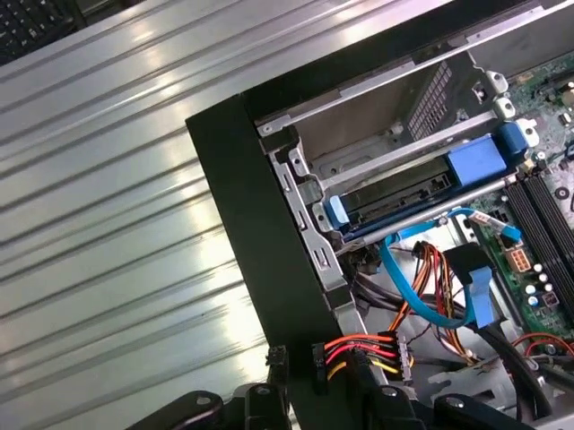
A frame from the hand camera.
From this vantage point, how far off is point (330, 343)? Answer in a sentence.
Point (330, 343) is at a depth of 0.167 metres.
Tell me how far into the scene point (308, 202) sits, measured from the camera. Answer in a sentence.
In this image, the depth of point (308, 202) is roughly 0.205 metres.
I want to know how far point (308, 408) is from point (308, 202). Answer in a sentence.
The vector from point (308, 408) to point (308, 202) has a length of 0.108 metres.
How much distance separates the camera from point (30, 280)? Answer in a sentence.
Point (30, 280) is at a depth of 0.369 metres.
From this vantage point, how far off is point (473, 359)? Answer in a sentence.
Point (473, 359) sits 0.272 metres from the camera.
